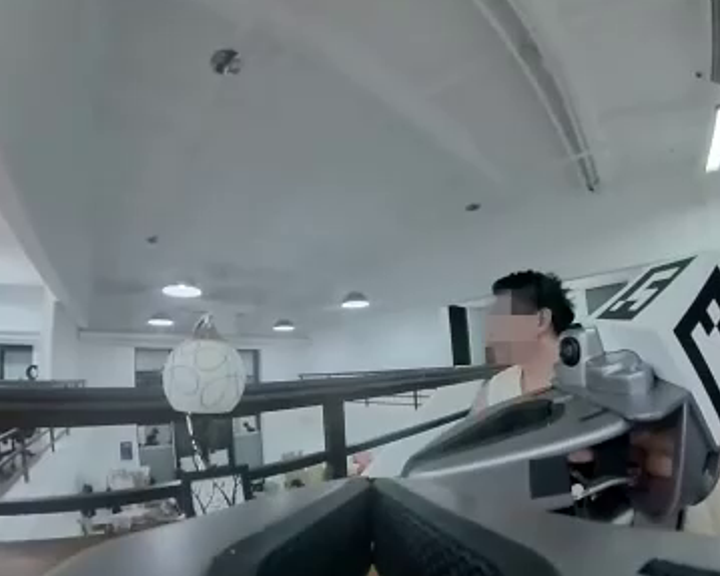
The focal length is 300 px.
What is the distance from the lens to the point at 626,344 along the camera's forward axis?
4.71 inches

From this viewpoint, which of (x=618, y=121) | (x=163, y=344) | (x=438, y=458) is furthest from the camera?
(x=163, y=344)

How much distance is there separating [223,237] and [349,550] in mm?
4752

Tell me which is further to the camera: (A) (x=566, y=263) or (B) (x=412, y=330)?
(B) (x=412, y=330)

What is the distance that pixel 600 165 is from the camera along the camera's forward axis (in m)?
3.28

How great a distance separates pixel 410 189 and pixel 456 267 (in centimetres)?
211.2

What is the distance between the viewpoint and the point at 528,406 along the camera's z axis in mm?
154

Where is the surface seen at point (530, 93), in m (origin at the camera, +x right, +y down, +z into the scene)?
(1.642, -1.978, 2.545)

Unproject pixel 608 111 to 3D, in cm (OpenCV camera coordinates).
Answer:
(262.2, -200.5, 251.6)

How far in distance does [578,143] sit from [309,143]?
3.07 m

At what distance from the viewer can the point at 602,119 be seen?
2622 mm

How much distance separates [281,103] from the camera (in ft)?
8.60

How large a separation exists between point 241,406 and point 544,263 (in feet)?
17.11

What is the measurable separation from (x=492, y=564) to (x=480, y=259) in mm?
5633

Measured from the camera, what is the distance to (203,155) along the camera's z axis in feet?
9.75

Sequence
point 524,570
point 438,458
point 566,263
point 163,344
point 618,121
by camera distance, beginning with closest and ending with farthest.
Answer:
point 524,570 < point 438,458 < point 618,121 < point 566,263 < point 163,344

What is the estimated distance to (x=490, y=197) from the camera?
401.0 centimetres

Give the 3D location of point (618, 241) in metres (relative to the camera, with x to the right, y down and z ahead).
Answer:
(3.919, -0.826, 3.780)

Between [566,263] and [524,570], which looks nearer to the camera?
[524,570]

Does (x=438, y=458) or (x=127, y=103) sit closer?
(x=438, y=458)

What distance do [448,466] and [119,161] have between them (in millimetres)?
3976

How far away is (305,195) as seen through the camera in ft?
12.47

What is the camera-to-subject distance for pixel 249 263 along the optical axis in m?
5.04
